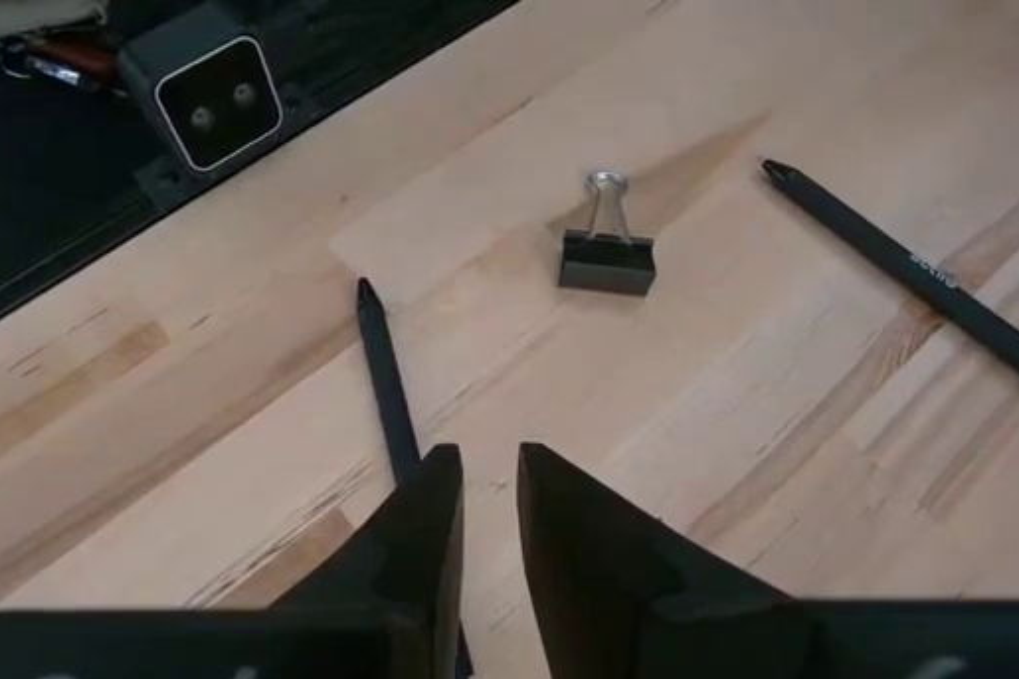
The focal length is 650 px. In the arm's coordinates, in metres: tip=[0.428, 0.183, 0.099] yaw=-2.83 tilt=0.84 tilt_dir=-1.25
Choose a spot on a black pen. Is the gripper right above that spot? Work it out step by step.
Black pen: at (913, 274)
Spot straight below the gripper: (473, 566)
Offset right in the image ≈ 0.162 m
Offset up in the image ≈ 0.099 m
Image right, in the arm's axes = (cos(yaw), sin(yaw)) = (cos(-2.83), sin(-2.83)) = (-0.952, -0.307)
Image up, in the arm's axes = (-sin(yaw), cos(yaw)) = (0.307, -0.952)
Move = offset right * image right + offset up * image up = 0.162 * (-0.952, -0.307) + 0.099 * (0.307, -0.952) = (-0.124, -0.144) m
New position = tip + move = (0.428, 0.183) + (-0.124, -0.144) = (0.304, 0.039) m
Distance to move = sqrt((-0.124)^2 + (-0.144)^2) = 0.190 m
Lined up (within 0.02 m)? 0.190 >= 0.02, so no
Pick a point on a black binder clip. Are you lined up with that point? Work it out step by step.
Black binder clip: at (606, 266)
Spot straight below the gripper: (473, 566)
Offset right in the image ≈ 0.049 m
Offset up in the image ≈ 0.100 m
Image right, in the arm's axes = (cos(yaw), sin(yaw)) = (cos(-2.83), sin(-2.83)) = (-0.952, -0.307)
Image up, in the arm's axes = (-sin(yaw), cos(yaw)) = (0.307, -0.952)
Move = offset right * image right + offset up * image up = 0.049 * (-0.952, -0.307) + 0.100 * (0.307, -0.952) = (-0.016, -0.110) m
New position = tip + move = (0.428, 0.183) + (-0.016, -0.110) = (0.412, 0.073) m
Distance to move = sqrt((-0.016)^2 + (-0.110)^2) = 0.111 m
Lined up (within 0.02 m)? 0.111 >= 0.02, so no
